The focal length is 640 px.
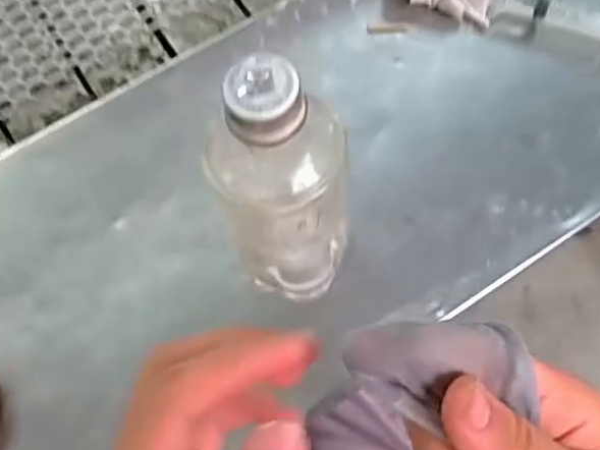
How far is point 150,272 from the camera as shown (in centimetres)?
40.4

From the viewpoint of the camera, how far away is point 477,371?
201 millimetres

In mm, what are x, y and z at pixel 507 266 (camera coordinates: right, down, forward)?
(126, 25, 387)

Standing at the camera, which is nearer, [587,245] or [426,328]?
[426,328]

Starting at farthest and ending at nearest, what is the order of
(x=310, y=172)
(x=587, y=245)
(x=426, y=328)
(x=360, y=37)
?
1. (x=587, y=245)
2. (x=360, y=37)
3. (x=310, y=172)
4. (x=426, y=328)

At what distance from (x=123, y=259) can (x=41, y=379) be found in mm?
85

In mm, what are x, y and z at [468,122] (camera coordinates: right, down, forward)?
(112, -68, 425)

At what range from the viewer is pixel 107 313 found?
39.8cm

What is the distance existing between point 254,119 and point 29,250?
231mm

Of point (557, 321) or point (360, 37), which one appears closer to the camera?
point (360, 37)

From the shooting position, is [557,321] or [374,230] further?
[557,321]

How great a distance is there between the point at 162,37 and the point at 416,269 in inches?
10.24

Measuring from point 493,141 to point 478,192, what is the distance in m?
0.04

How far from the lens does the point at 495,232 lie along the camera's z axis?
39.6 cm

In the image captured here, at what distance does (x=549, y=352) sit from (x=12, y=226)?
99.3cm

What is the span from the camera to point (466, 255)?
39.2cm

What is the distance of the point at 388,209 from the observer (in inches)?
15.81

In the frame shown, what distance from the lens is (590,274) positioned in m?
1.10

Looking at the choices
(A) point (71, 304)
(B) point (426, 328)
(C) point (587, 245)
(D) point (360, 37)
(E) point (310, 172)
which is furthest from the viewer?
(C) point (587, 245)

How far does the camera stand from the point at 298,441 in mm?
192

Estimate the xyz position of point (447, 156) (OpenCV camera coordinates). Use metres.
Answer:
(0.096, -0.045, 0.416)

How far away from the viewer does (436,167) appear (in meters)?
0.41

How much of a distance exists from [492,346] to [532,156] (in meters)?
0.25
